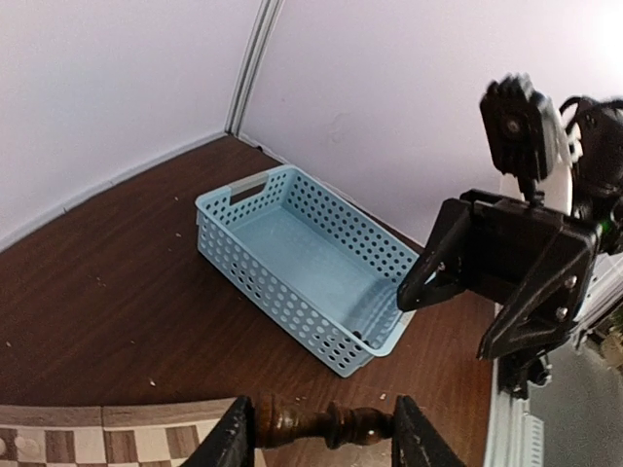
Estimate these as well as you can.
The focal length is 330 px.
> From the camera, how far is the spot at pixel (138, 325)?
Approximately 328 mm
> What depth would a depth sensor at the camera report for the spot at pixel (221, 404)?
Approximately 282 mm
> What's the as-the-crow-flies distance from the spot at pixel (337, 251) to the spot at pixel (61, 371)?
Approximately 436 mm
